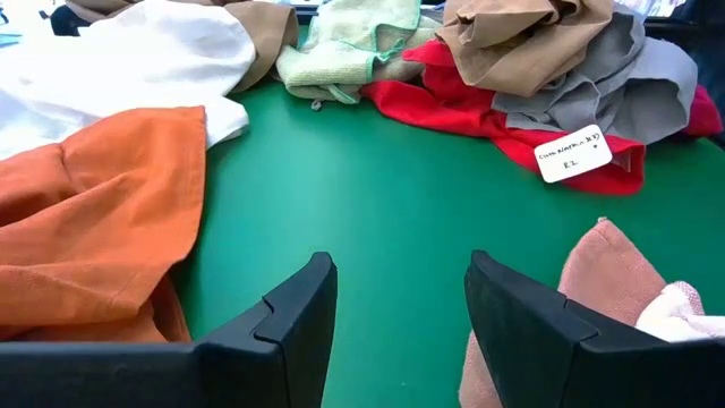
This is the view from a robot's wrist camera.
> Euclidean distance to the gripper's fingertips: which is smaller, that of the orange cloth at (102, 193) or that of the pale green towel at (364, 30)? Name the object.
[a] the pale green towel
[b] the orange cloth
b
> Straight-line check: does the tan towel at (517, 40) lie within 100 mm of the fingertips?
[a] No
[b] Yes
a
